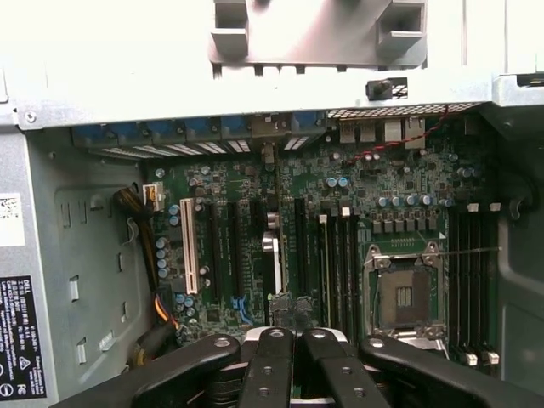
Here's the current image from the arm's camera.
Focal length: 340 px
Operator: What is the Euclidean distance between pixel 206,272 and the motherboard seen at 374,213?
A) 8.8 centimeters
B) 16.4 centimeters
Robot: B
Operator: What is the Euclidean distance between pixel 43,201 and pixel 116,290?
A) 10.1 centimeters
B) 4.2 centimeters
C) 6.5 centimeters
D) 15.6 centimeters
Robot: A
Operator: What is the Euclidean distance between pixel 106,161 and pixel 251,322?
A) 9.5 centimeters
B) 18.9 centimeters
Robot: B
Operator: What is the Euclidean distance between pixel 114,84 and pixel 48,144?
A) 3.0 centimeters
B) 5.6 centimeters
C) 10.2 centimeters
D) 1.6 centimeters
Robot: B
Operator: Tell me the distance between the camera and pixel 43,201.
A) 16.9 centimeters
B) 9.9 centimeters
C) 28.8 centimeters
D) 5.8 centimeters
Robot: A
Operator: If I'm looking through this camera, how far away is the motherboard seen at 374,213?
A) 67.0 centimeters
B) 31.1 centimeters
C) 144.5 centimeters
D) 311.5 centimeters
Robot: B
Operator: Is it pixel 116,290 or pixel 114,84 that's closer to the camera?
A) pixel 114,84
B) pixel 116,290
Robot: A
Operator: Would pixel 251,322 be more than 20 centimeters from the camera in this shot?
A) No
B) Yes
Robot: B
